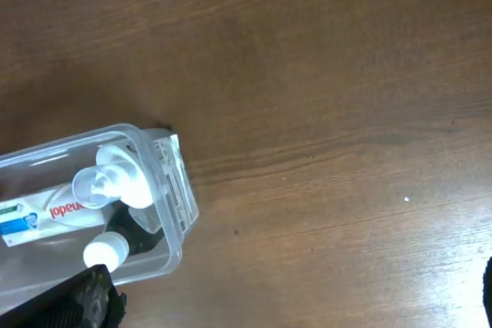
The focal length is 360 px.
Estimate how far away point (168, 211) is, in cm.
29.8
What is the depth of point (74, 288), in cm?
7.9
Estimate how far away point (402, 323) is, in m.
0.402
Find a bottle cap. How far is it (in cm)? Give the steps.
Pixel: (107, 249)
Edge pixels: (93, 240), (119, 265)
Span in pixels = √((119 − 93)² + (265 − 240)²) = 36 px
Physical span ≈ 2.9 cm
Distance from the camera = focal length × physical span / span in pixels = 360 × 2.9 / 36 = 29.0 cm
